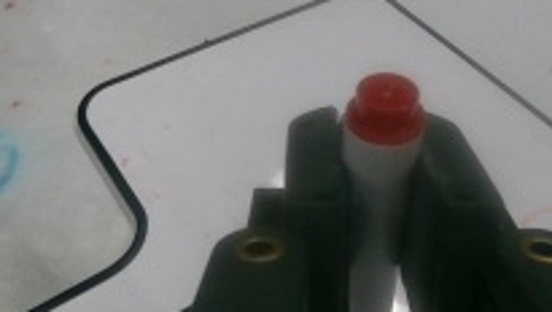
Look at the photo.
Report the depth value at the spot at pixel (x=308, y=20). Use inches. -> 11.0
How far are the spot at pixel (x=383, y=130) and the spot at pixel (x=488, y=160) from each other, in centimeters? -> 15.5
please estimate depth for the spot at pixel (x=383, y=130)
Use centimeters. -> 8.4
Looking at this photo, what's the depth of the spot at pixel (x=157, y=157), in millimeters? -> 223
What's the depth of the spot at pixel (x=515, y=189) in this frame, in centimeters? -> 21.4
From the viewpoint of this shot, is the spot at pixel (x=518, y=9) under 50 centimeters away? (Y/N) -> Y
